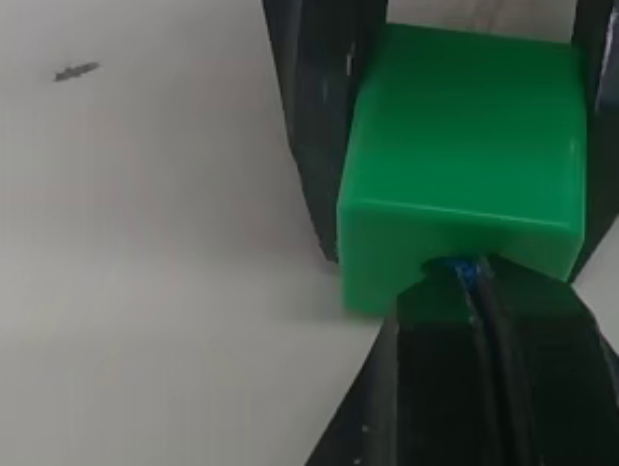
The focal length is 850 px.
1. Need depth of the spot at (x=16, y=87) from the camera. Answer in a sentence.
The spot at (x=16, y=87) lies at roughly 144 mm from the camera.
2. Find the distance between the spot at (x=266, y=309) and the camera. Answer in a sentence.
In camera coordinates, the spot at (x=266, y=309) has a depth of 116 mm.
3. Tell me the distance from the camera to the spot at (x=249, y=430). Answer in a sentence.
The distance from the camera to the spot at (x=249, y=430) comes out to 107 mm.
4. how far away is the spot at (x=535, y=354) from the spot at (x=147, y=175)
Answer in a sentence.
In the real scene, the spot at (x=147, y=175) and the spot at (x=535, y=354) are separated by 77 mm, point to point.
